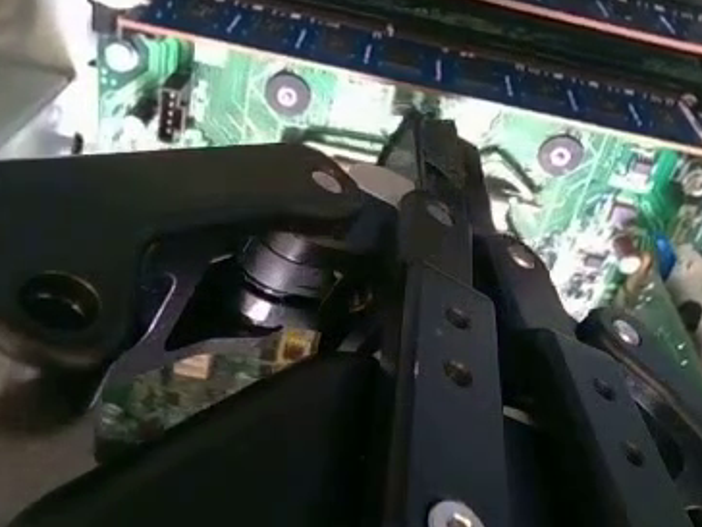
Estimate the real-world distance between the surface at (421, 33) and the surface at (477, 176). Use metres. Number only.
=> 0.051
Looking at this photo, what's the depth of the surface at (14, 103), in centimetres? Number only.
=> 19.3
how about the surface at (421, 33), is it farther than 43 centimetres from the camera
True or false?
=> False.
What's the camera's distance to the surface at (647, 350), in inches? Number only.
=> 4.4
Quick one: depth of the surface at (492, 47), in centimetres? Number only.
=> 17.7
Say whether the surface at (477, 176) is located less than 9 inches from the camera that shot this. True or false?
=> True.
